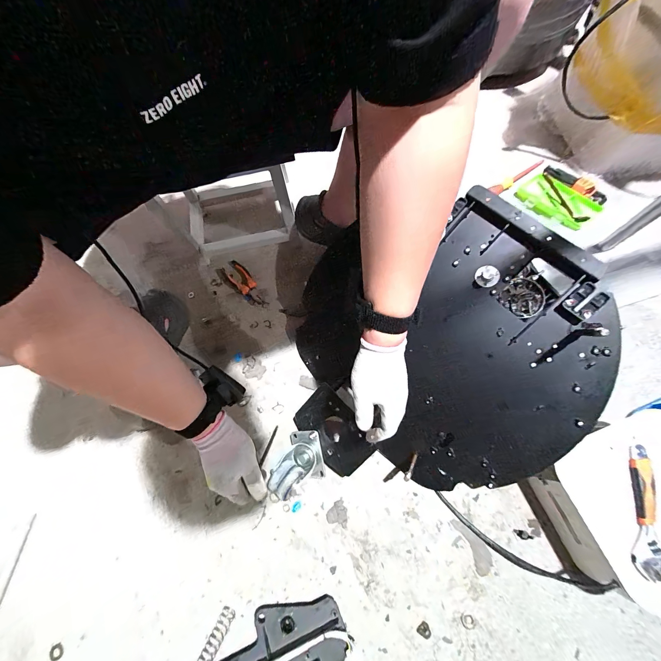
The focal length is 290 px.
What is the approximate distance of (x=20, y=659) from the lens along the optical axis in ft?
1.681

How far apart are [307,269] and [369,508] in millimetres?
527

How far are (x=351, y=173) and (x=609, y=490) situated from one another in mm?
671

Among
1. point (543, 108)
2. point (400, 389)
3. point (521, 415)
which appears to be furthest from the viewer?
point (543, 108)

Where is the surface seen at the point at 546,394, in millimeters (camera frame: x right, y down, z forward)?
(367, 109, 493)

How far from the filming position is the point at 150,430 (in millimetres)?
644

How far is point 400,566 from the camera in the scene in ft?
1.770

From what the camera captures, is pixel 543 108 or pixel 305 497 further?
pixel 543 108

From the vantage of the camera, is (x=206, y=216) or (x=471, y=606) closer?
(x=471, y=606)

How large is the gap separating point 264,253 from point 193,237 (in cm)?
19.4

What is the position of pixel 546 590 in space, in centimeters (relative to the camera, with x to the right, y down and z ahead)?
(38.4, 46.3, 51.7)

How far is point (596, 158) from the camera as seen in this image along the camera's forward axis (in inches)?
31.03

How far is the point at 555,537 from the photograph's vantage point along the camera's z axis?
1.789 ft

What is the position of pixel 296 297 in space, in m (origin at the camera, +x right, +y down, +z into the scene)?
(-0.082, -0.081, 0.708)

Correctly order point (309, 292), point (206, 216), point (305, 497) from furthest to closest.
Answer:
1. point (206, 216)
2. point (309, 292)
3. point (305, 497)

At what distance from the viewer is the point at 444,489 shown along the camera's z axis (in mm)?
553

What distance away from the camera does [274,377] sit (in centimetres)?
67.3

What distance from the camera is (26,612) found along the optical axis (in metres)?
0.537

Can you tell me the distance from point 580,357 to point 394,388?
34.3cm

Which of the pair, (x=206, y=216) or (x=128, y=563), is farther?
(x=206, y=216)

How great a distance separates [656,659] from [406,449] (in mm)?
496

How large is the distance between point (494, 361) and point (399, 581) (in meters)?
0.438

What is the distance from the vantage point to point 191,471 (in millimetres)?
613
